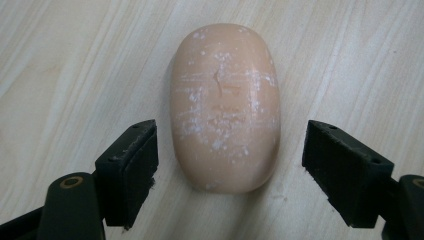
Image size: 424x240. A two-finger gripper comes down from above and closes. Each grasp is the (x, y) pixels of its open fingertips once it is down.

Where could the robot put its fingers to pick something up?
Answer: [[155, 111], [292, 105]]

